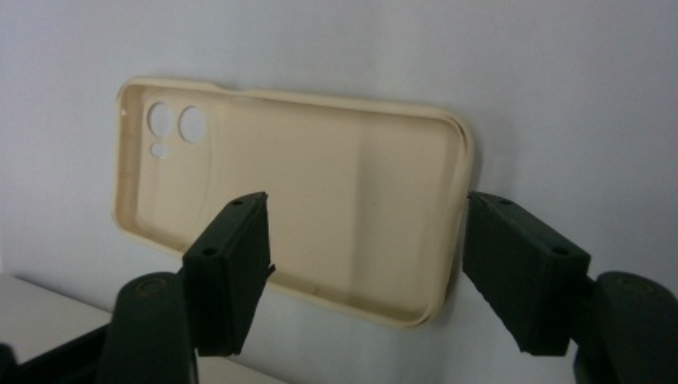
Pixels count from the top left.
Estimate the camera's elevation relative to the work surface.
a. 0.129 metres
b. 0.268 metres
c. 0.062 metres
a. 0.129 metres

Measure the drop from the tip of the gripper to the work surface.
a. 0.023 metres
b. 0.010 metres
a. 0.023 metres

